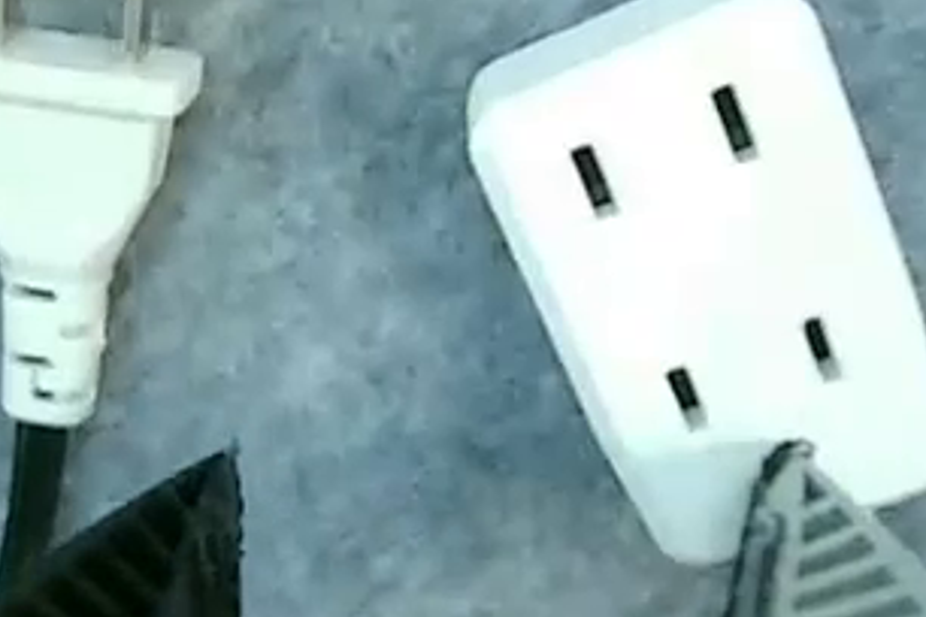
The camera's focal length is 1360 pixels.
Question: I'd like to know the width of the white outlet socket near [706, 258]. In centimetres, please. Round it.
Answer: That'd be about 3 centimetres.

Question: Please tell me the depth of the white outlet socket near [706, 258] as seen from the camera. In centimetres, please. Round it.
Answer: The camera is 13 centimetres from the white outlet socket near [706, 258].

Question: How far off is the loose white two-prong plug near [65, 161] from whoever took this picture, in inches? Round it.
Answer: It's 5 inches away.

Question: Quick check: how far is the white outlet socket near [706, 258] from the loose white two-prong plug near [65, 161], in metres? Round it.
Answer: Estimated: 0.06 metres.

